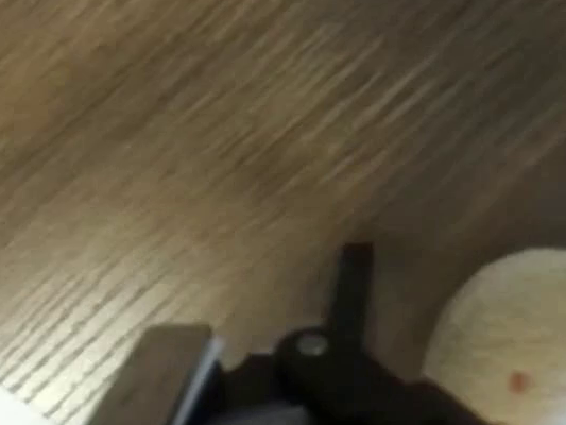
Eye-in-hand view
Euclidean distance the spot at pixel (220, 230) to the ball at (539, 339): 2.7 inches
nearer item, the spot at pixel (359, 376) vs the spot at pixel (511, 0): the spot at pixel (359, 376)
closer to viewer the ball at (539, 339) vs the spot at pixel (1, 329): the ball at (539, 339)
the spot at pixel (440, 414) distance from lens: 3.6 inches
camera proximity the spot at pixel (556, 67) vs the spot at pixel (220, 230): the spot at pixel (556, 67)
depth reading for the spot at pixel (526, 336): 5.9 inches
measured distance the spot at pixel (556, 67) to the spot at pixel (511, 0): 0.6 inches
